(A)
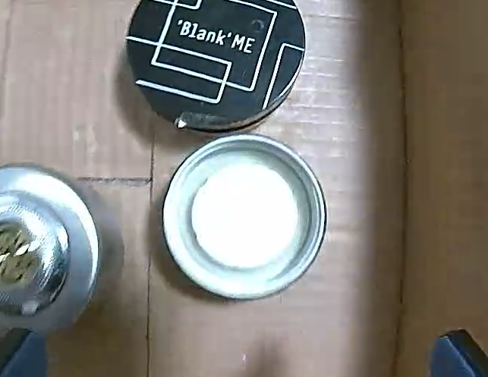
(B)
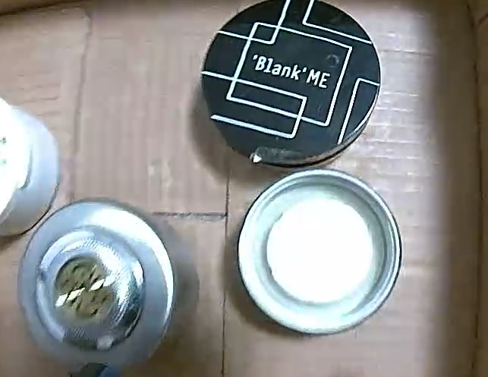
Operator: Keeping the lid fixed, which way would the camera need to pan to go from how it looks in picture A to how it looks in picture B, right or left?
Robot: Left
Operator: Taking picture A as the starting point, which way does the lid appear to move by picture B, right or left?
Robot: Right
